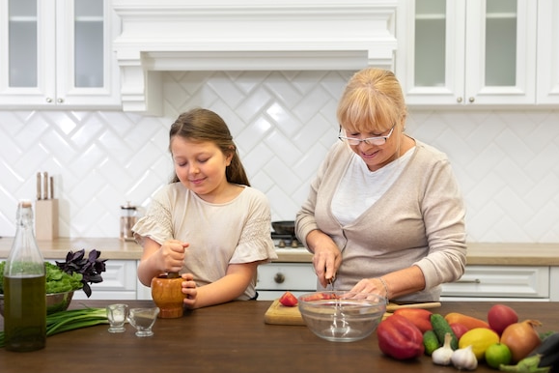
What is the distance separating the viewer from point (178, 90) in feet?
12.1

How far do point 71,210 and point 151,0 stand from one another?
1.20m

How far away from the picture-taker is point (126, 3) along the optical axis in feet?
10.5

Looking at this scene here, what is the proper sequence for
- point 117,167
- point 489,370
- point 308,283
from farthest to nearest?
1. point 117,167
2. point 308,283
3. point 489,370

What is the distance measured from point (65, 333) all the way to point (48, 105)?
2070 mm

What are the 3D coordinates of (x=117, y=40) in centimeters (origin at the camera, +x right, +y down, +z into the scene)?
(-73, -66, 324)

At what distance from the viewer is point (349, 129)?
1904 mm

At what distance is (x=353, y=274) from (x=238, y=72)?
1.85 meters

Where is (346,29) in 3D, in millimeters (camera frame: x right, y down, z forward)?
(295, -695, 3201)

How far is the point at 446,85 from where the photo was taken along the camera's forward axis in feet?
10.9

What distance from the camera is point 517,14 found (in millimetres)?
3313

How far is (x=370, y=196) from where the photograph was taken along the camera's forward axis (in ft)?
6.74

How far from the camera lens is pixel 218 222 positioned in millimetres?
2069

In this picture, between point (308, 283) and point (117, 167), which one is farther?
point (117, 167)

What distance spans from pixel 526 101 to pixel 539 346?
85.9 inches

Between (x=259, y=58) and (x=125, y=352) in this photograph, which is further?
(x=259, y=58)

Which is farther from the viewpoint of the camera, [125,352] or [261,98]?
[261,98]

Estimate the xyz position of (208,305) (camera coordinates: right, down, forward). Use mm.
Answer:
(-187, 312, 1895)

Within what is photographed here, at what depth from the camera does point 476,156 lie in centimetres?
365

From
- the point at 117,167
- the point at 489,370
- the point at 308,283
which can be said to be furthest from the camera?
the point at 117,167

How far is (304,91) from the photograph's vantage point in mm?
3666

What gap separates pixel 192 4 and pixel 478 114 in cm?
151

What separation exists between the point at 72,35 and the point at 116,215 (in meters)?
0.94
